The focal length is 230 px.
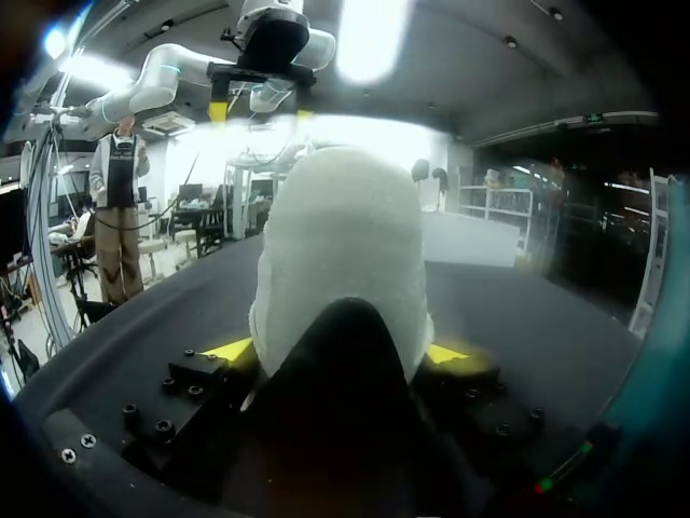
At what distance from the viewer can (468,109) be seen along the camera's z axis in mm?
3234

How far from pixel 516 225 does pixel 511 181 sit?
0.874 metres

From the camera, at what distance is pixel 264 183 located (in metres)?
4.116

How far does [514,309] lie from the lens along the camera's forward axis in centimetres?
21.9

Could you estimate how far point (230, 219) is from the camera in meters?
2.045

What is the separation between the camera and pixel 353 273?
2.74 inches

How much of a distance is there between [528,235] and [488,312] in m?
3.425

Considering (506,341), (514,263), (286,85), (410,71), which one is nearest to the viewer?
(506,341)

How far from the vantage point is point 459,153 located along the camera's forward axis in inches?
165.35

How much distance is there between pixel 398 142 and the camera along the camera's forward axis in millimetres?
4150

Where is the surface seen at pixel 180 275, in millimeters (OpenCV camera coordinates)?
(-219, 19, 263)

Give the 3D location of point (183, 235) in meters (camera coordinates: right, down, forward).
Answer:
(-1.865, -0.316, 2.304)

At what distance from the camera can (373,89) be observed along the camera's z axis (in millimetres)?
3371

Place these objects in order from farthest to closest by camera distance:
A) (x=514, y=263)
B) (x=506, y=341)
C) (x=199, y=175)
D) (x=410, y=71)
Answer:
(x=199, y=175)
(x=410, y=71)
(x=514, y=263)
(x=506, y=341)

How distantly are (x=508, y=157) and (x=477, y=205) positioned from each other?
4.647 ft

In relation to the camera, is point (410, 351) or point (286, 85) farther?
point (286, 85)

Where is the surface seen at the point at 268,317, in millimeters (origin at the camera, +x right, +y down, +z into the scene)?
(-24, 19, 75)

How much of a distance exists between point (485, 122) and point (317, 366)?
5.126 meters

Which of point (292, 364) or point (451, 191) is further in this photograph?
point (451, 191)

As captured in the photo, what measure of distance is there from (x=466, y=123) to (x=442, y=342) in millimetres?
5333

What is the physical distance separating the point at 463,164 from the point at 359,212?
552.4 cm

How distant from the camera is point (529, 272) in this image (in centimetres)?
38.9
